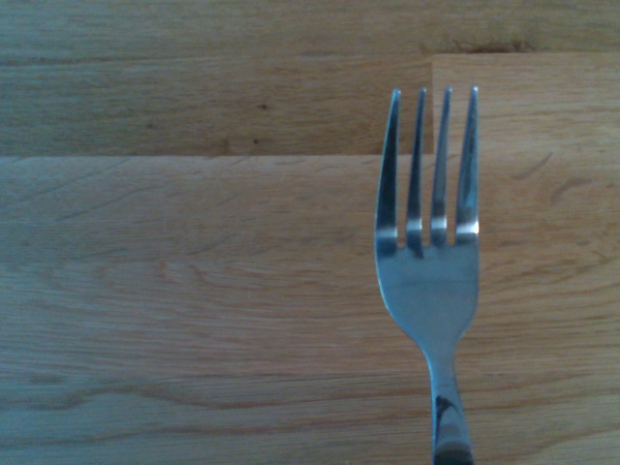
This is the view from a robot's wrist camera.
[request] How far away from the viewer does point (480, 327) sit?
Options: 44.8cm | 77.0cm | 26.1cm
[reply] 26.1cm
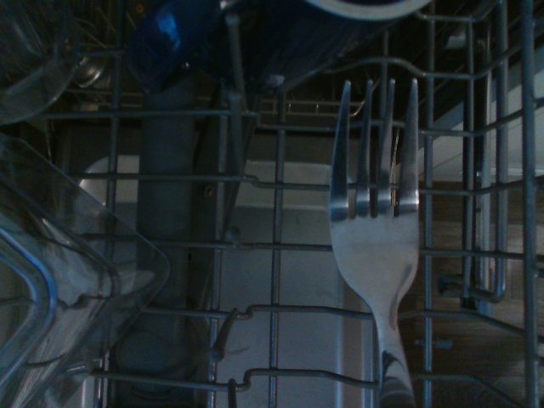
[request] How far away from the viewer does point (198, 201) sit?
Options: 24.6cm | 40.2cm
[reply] 24.6cm
